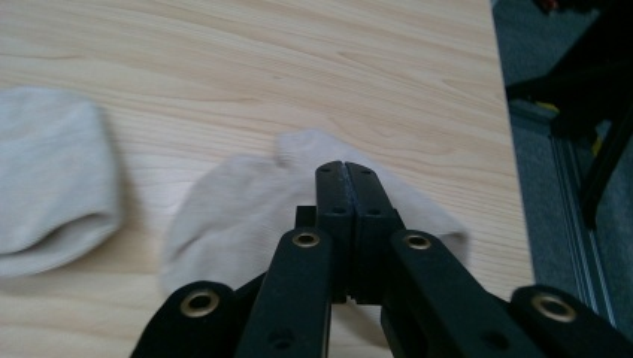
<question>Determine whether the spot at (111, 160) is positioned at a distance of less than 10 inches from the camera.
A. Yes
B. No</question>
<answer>A. Yes</answer>
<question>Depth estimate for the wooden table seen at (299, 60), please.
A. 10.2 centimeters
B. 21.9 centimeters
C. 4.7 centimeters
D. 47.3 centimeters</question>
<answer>B. 21.9 centimeters</answer>
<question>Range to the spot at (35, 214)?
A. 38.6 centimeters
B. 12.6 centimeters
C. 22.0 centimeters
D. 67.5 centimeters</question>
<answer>B. 12.6 centimeters</answer>
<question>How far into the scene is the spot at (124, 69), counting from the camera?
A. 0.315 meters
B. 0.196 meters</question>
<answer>B. 0.196 meters</answer>
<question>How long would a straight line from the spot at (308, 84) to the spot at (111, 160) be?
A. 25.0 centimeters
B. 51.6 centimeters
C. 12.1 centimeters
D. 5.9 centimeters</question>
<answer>C. 12.1 centimeters</answer>
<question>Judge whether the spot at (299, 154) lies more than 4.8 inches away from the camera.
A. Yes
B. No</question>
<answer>A. Yes</answer>
